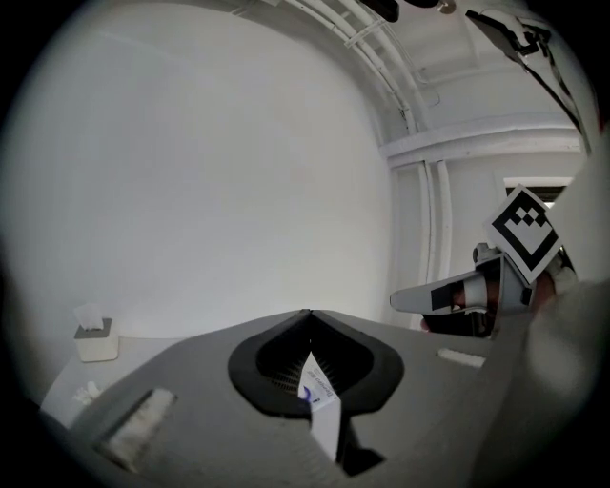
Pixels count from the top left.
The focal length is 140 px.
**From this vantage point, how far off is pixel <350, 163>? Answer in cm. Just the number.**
86

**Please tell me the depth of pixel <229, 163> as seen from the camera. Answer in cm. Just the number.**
43

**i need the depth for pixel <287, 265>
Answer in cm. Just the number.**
58

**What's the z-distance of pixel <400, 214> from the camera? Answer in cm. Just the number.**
144

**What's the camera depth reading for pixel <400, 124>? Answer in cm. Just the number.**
128

